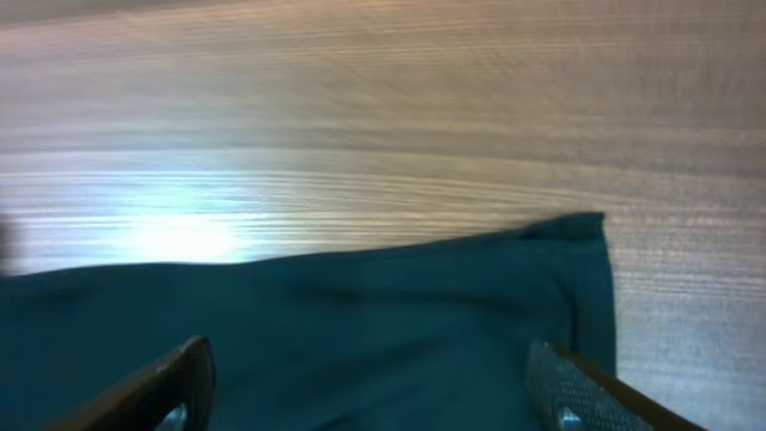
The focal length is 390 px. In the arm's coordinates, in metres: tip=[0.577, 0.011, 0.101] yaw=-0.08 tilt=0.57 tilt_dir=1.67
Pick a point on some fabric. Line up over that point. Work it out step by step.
Fabric: pixel (371, 340)
Where the gripper would land: (405, 309)
Gap right in the image ≈ -0.018 m
Gap up in the image ≈ -0.016 m
Image right, in the arm's axes = (cos(yaw), sin(yaw)) = (cos(-0.08), sin(-0.08)) = (0.997, -0.080)
Image up, in the arm's axes = (-sin(yaw), cos(yaw)) = (0.080, 0.997)
Move = gap right × image right + gap up × image up = -0.018 × (0.997, -0.080) + (-0.016) × (0.080, 0.997) = (-0.019, -0.015) m
Goal = tip + move = (0.577, 0.011) + (-0.019, -0.015) = (0.558, -0.004) m
Length of the move = √((-0.019)² + (-0.015)²) = 0.024 m
Lined up to begin with (within 0.02 m)? 0.024 ≥ 0.02, so no
